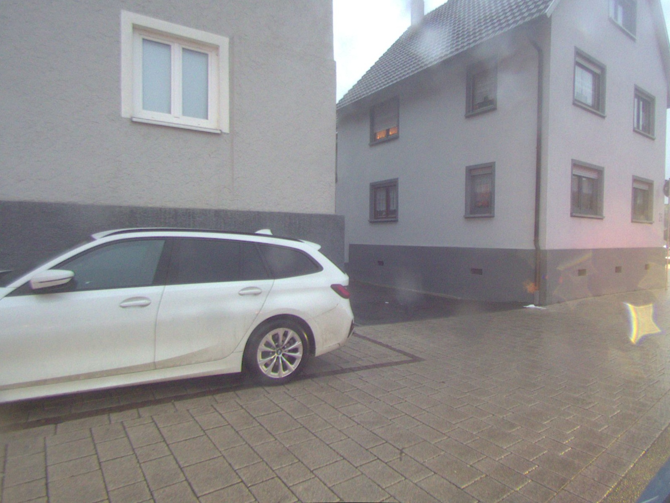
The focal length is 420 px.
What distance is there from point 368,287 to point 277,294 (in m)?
9.14

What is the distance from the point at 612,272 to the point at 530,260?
3.57 meters

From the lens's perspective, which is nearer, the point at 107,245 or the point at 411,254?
the point at 107,245

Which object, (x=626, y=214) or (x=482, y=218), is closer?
(x=482, y=218)

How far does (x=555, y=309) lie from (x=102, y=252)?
346 inches

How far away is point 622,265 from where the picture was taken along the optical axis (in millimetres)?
12186

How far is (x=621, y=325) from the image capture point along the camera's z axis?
741cm

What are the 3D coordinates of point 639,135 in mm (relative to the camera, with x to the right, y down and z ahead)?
(9702, -3554, 12764)

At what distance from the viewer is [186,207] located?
223 inches

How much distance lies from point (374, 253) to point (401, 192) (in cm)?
248

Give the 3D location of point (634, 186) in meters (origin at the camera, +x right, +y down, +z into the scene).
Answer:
(9.38, -1.94, 12.57)

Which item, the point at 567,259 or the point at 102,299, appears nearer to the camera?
the point at 102,299

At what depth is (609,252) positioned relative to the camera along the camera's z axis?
11453mm

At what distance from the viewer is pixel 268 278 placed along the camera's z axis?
13.4ft

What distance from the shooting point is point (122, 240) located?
3.60m

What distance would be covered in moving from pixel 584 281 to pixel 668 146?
25.4ft

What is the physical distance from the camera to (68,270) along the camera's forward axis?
128 inches

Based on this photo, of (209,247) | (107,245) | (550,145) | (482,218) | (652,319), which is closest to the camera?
(107,245)

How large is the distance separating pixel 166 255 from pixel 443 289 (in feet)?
32.9

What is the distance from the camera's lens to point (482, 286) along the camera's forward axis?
1127cm

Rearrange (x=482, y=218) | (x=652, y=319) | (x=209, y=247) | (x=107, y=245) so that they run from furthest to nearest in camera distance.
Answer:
(x=482, y=218) > (x=652, y=319) > (x=209, y=247) > (x=107, y=245)

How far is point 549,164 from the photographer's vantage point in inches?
382

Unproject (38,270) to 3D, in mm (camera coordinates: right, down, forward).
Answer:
(-2240, 141, 3255)
